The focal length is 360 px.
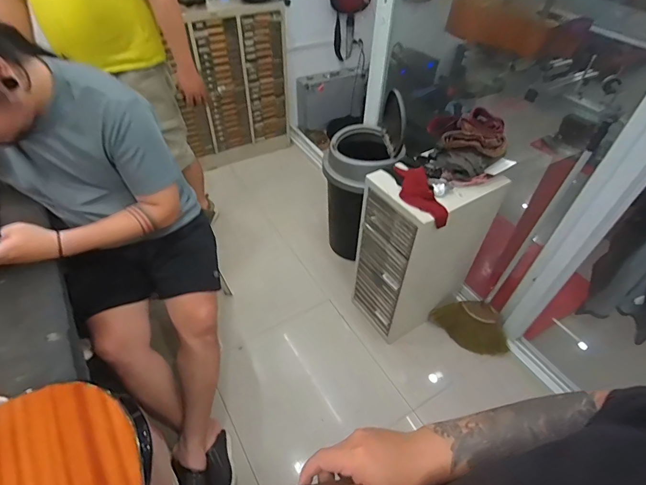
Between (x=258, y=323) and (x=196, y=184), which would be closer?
(x=258, y=323)

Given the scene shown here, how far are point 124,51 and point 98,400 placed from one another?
4.394 ft

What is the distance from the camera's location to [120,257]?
111.9 centimetres

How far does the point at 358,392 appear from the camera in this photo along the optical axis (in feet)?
4.929

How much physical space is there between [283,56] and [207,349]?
1.887m

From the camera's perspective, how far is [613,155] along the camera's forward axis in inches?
39.85

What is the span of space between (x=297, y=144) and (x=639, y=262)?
82.76 inches

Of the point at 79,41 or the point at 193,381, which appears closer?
the point at 193,381

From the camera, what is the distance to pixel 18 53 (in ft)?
2.560

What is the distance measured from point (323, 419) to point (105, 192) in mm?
1171

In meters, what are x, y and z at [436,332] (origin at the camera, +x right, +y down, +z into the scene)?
(0.512, 0.406, 1.623)

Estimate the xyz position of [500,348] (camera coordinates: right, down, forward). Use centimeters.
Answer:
(74.5, 44.8, 151.2)

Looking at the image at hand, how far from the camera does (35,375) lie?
67.2 cm

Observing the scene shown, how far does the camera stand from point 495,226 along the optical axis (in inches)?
79.01

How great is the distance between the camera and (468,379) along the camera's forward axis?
1.516 m

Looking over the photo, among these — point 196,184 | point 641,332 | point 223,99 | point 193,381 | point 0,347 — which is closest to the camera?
point 0,347

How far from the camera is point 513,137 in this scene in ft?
5.452

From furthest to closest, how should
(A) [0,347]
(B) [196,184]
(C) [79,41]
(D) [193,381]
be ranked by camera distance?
(B) [196,184]
(C) [79,41]
(D) [193,381]
(A) [0,347]

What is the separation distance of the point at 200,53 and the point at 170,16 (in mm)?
698

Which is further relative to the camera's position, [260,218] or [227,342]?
[260,218]

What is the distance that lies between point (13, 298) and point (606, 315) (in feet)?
6.836

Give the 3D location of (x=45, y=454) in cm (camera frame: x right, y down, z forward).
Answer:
(-37.1, 28.2, 47.6)

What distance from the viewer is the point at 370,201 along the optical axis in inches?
51.08
